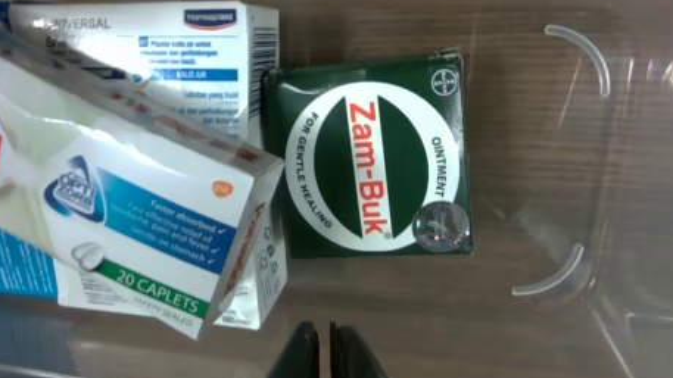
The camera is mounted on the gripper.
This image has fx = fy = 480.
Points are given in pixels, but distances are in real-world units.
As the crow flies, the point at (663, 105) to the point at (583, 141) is 1.1 inches.
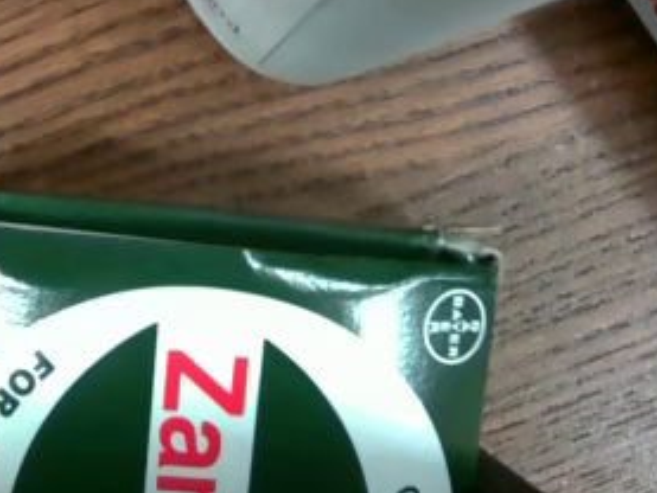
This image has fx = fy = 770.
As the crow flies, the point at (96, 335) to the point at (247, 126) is 1.6 inches.
